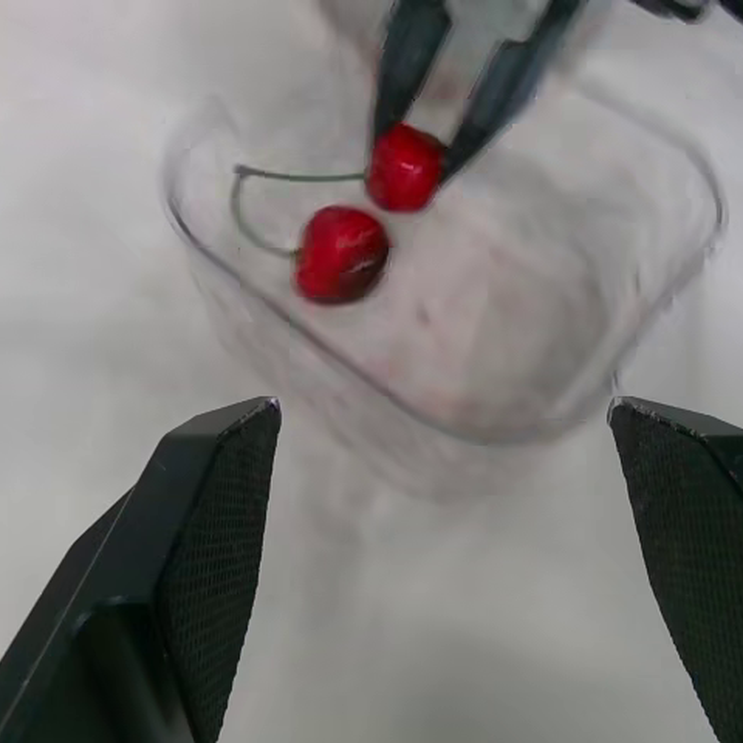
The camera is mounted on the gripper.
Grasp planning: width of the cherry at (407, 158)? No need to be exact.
approximately 21 millimetres
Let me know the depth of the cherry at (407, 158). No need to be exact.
approximately 178 millimetres
